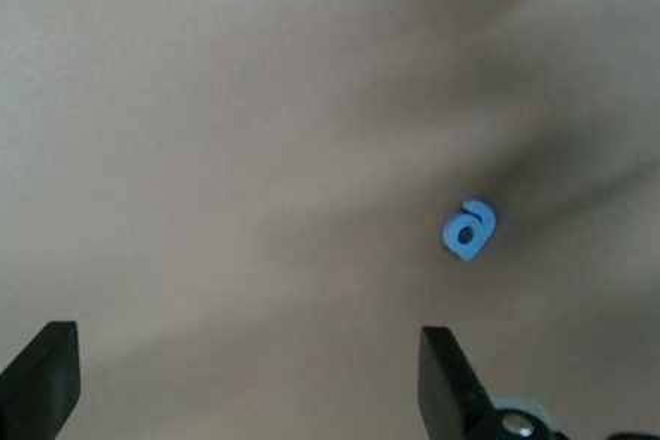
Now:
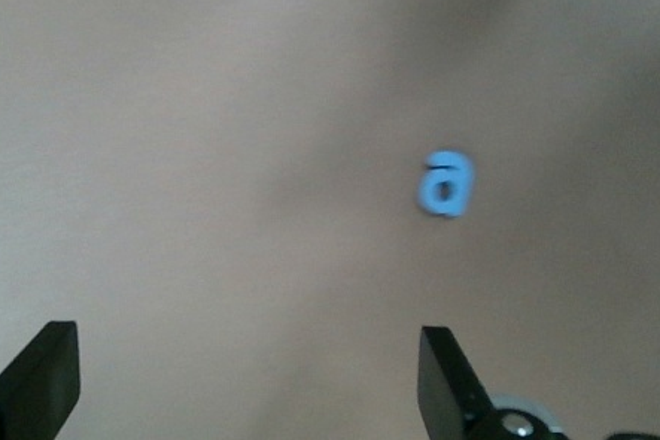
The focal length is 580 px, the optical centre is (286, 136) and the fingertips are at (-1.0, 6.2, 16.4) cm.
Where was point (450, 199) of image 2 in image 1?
[470, 243]
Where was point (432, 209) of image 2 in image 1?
[451, 248]
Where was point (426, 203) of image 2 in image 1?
[447, 239]
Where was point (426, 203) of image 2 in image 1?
[447, 239]
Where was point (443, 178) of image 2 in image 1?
[467, 223]
